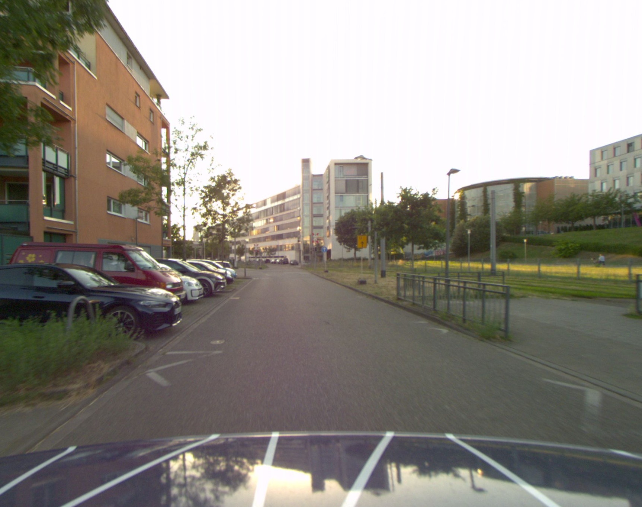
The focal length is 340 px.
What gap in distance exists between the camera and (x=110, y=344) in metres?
4.49

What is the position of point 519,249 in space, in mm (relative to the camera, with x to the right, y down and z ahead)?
(41226, -632, 78802)

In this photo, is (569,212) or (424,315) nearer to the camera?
(424,315)

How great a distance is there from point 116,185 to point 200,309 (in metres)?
13.9

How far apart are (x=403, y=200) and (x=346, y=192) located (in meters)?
65.9

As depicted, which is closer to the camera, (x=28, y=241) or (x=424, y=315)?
(x=424, y=315)

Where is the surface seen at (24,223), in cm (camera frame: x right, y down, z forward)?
(-1247, -126, 1265)

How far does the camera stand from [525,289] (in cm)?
1606

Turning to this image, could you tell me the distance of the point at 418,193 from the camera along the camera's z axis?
1650 centimetres

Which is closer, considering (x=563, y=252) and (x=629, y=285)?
(x=629, y=285)

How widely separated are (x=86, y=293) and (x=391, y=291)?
12497mm

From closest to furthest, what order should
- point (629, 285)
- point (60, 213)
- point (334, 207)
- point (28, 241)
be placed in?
point (28, 241)
point (60, 213)
point (629, 285)
point (334, 207)

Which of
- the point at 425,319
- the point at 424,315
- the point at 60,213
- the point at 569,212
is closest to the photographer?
the point at 425,319

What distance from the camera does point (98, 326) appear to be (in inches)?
188

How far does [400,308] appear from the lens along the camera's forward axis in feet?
37.2

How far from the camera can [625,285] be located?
18089mm

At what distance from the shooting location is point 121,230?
20.4m

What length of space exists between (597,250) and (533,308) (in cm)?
6283

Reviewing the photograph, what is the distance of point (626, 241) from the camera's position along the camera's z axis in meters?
61.6

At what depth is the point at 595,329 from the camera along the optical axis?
8041 millimetres

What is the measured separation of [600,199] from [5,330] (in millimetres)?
92910

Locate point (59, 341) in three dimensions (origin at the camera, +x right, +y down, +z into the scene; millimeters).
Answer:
(-3587, 1199, 4145)

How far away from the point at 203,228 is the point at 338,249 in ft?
172
